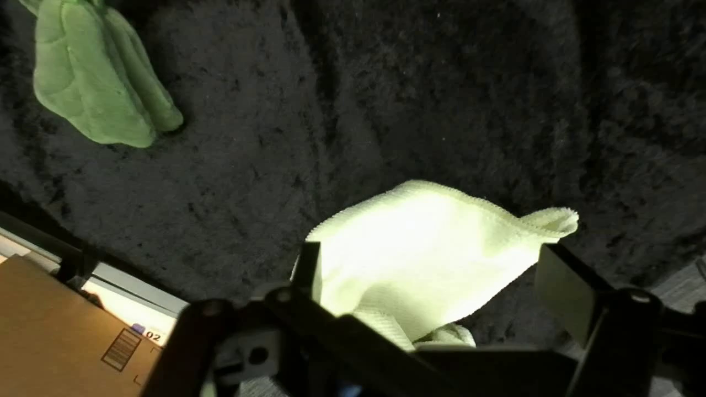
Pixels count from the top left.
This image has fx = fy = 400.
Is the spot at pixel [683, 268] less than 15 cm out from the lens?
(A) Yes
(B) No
(B)
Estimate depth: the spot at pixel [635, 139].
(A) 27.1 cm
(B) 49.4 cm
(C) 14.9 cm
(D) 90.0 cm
(A)
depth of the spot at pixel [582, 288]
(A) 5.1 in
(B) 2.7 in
(A)
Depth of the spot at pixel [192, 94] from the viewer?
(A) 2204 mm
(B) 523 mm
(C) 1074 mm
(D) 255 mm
(D)
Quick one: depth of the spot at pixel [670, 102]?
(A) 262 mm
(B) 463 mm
(A)
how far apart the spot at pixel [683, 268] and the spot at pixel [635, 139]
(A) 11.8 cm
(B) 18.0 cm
(A)
